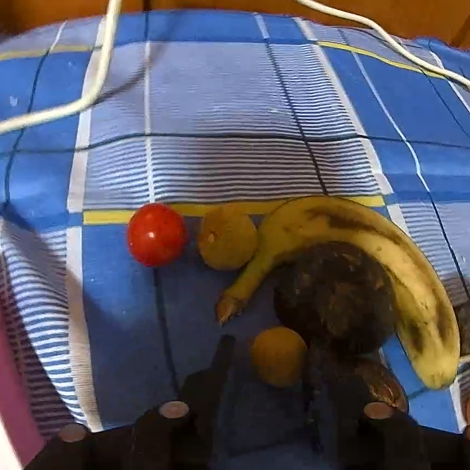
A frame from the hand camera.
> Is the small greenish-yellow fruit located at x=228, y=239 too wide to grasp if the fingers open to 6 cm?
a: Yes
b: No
b: No
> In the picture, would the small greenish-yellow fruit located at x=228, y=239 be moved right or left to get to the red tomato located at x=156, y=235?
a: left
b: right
a: left
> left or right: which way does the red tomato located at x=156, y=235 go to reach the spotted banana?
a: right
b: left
a: right
